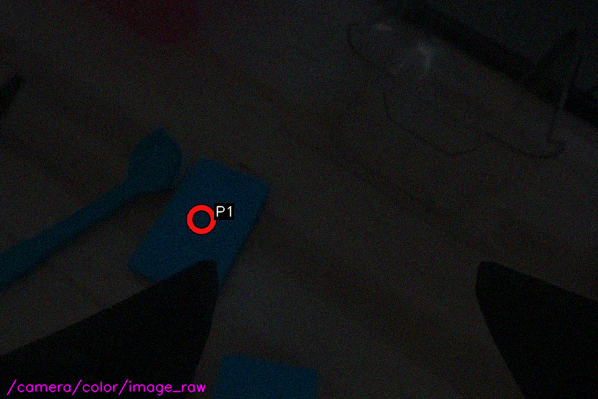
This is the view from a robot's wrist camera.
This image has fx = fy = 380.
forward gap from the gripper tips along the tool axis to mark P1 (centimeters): 18
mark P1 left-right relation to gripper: left
